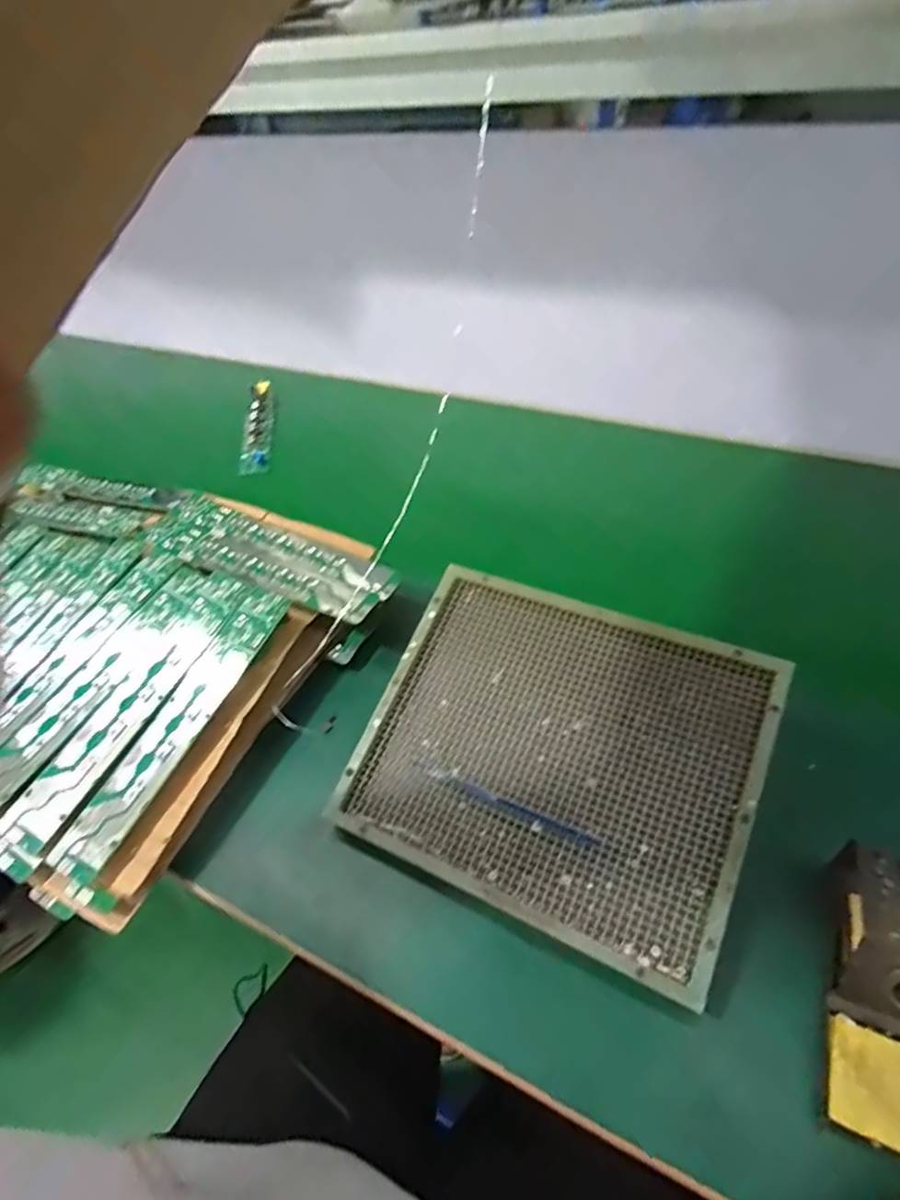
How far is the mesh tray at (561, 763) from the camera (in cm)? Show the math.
Edges: (360, 736), (747, 848)
True size ≈ 32.0 cm
Apparent size = √((747 - 360)² + (848 - 736)²) = 403 px
Focal length ≈ 640 px
Distance = focal length · true size / apparent size = 640 · 32.0 / 403 = 50.8 cm
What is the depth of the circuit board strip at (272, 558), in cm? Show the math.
Edges: (163, 515), (379, 605)
True size ≈ 24.6 cm
Apparent size = √((379 - 163)² + (605 - 515)²) = 234 px
Distance = focal length · true size / apparent size = 640 · 24.6 / 234 = 67.3 cm
